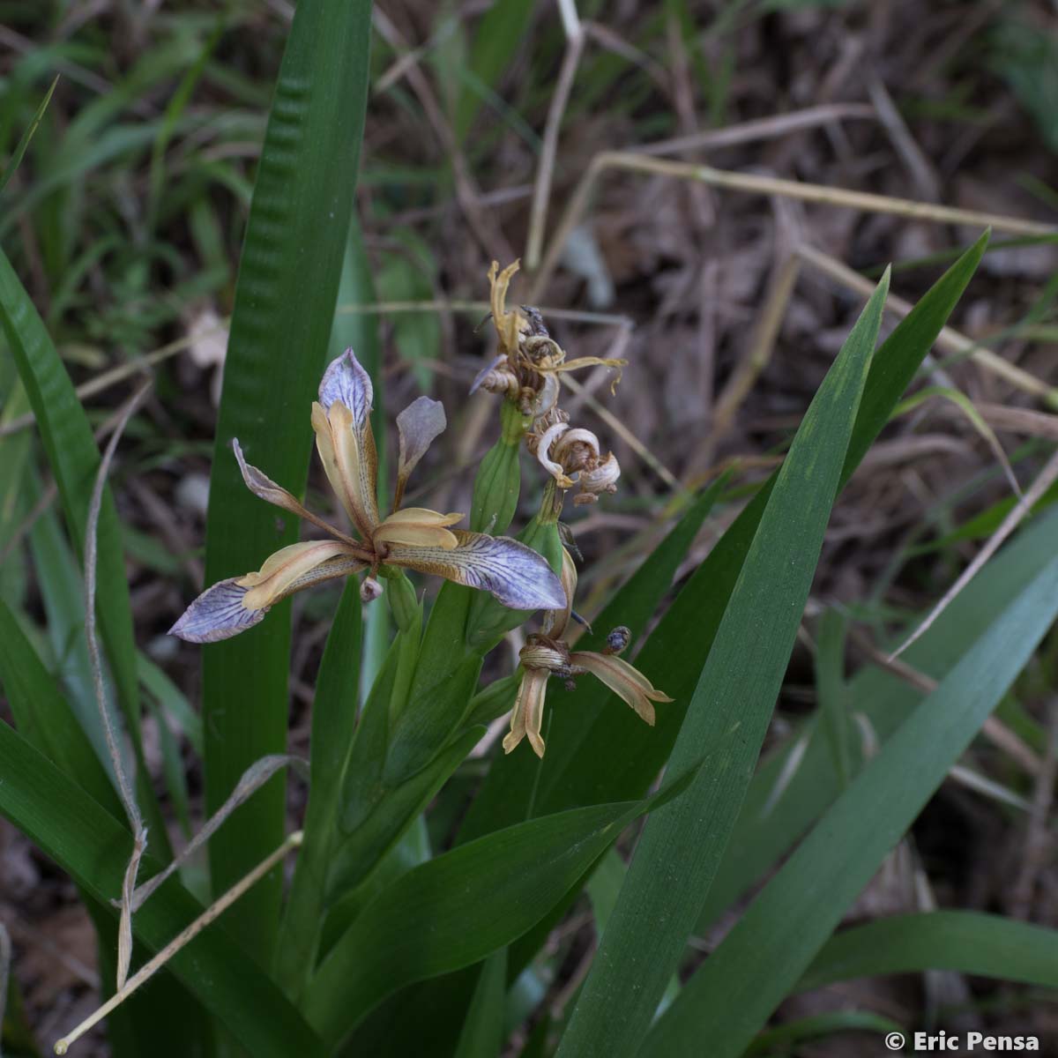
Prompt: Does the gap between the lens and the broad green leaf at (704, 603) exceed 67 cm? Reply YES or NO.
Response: NO.

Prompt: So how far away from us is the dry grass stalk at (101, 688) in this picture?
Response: 31.5 cm.

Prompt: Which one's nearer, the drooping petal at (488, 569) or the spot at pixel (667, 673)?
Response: The drooping petal at (488, 569).

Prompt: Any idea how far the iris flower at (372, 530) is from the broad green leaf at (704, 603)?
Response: 7.5 cm.

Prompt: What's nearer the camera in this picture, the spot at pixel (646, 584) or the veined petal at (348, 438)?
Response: The veined petal at (348, 438).

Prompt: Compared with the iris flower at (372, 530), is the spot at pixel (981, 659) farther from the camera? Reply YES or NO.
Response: YES.

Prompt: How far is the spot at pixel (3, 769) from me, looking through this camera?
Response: 27.7 cm.

